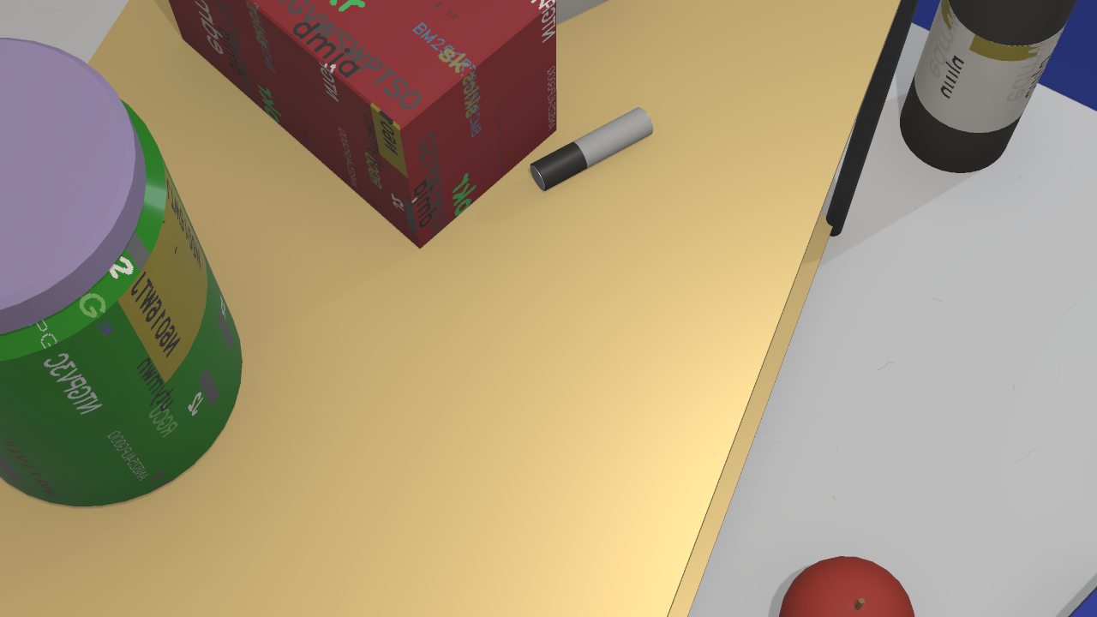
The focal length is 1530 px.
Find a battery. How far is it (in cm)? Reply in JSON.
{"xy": [591, 148], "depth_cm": 51.8}
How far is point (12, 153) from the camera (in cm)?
37.6
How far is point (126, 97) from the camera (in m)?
0.541
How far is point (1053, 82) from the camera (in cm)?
172.6
